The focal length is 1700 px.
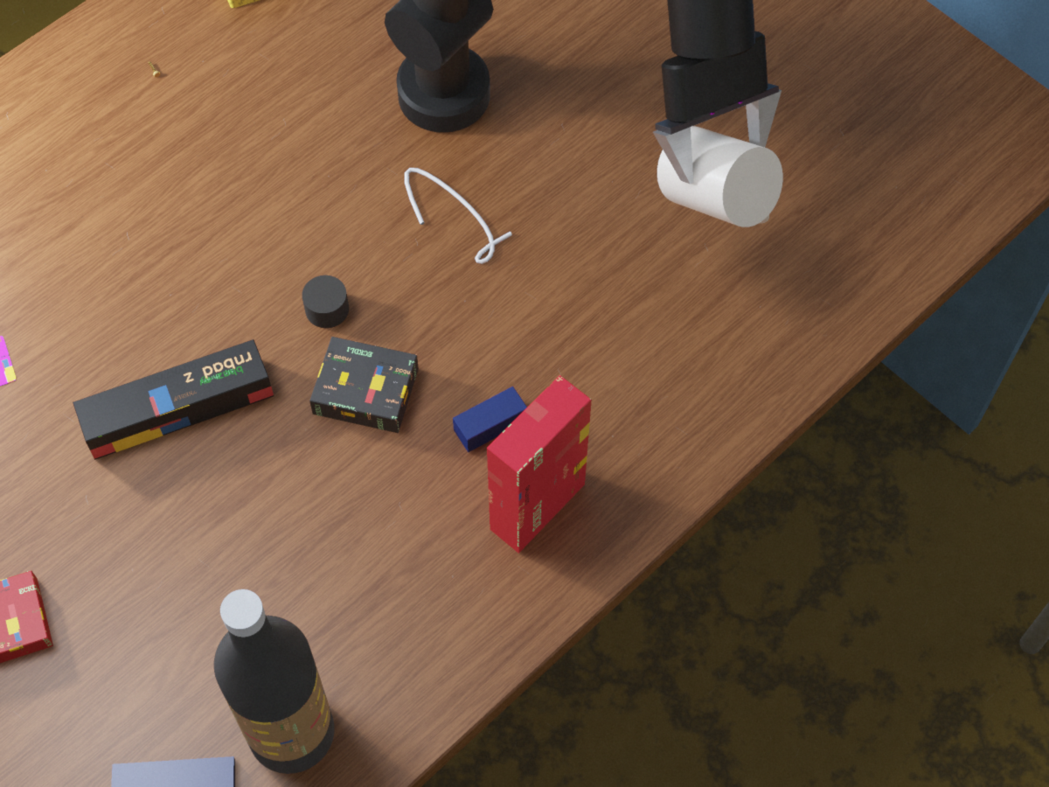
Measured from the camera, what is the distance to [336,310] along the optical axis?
1.655 m

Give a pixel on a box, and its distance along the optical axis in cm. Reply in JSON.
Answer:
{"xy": [364, 384], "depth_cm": 161.4}

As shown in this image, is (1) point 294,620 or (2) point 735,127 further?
(2) point 735,127

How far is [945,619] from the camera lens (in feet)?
7.427

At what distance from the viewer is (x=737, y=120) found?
1796mm

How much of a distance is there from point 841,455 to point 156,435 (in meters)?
1.101

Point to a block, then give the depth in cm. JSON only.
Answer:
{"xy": [488, 419], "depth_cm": 160.0}

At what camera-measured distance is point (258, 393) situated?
162.5 centimetres

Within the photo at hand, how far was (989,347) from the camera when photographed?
221.3 cm

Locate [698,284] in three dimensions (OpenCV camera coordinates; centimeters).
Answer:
(17.5, -10.9, 170.1)

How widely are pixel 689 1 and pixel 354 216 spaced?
451mm

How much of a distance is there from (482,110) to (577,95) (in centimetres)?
10.6

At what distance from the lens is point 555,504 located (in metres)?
1.559

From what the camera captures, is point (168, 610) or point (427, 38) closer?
point (168, 610)

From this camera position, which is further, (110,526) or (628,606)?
(628,606)

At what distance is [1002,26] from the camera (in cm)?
180.8

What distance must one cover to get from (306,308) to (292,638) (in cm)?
44.7

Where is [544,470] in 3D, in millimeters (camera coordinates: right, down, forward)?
(17, 66, 1463)

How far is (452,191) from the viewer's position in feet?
5.734
